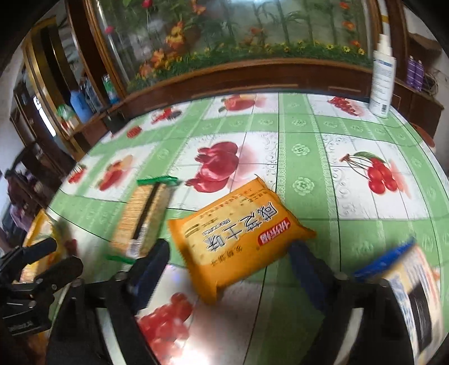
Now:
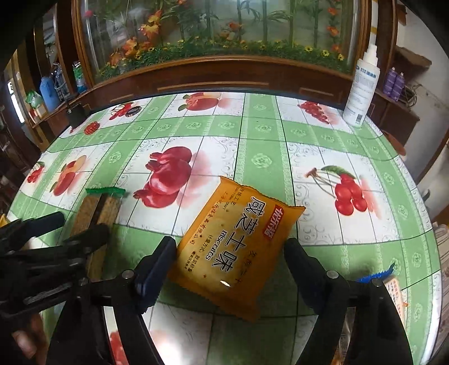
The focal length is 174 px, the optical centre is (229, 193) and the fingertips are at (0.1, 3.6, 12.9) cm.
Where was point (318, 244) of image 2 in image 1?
[357, 219]
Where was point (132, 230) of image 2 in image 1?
[186, 212]
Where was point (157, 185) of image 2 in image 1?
[208, 174]
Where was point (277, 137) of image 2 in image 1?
[311, 130]
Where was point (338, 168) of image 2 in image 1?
[368, 153]
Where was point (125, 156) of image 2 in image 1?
[173, 152]
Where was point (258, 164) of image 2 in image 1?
[298, 153]
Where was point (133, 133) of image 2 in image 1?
[179, 133]
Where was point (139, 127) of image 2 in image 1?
[184, 127]
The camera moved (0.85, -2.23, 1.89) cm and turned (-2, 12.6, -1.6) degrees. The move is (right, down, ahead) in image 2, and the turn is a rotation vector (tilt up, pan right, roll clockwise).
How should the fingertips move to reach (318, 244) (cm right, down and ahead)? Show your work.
In image 1: (357, 219)
Lens distortion: noticeable, but triangulation still works here
Without the rotation = (357, 219) rotated by (2, -12.6, 1.6) degrees = (305, 213)
Shift in y = 213 - 244 = -31 px
Pixels from centre = 213 - 193 = 20 px
Depth = (focal length * move down - pixels from centre * move ahead) / shift = (174 * (-2.23) - 20 * 1.89) / (-31) = (-388.02 - 37.8) / (-31) = -425.82 / (-31) = 13.7 cm
Right of the camera ≈ 8.1 cm
Down from the camera ≈ 4.7 cm
Offset = (right, down, depth) - fingertips = (8.1, 4.7, 13.7) - (0.1, 3.6, 12.9) = (8.0, 1.1, 0.8) cm
Would the fingertips close on that exact spot? no
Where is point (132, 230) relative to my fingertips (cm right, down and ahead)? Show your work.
In image 1: (186, 212)
Lens distortion: too large to triangulate
Estimated depth ≈ 13.8 cm
Right of the camera ≈ -8.8 cm
Down from the camera ≈ 3.4 cm
Offset = (right, down, depth) - fingertips = (-8.8, 3.4, 13.8) - (0.1, 3.6, 12.9) = (-8.9, -0.2, 0.9) cm
Would the fingertips close on that exact spot? no
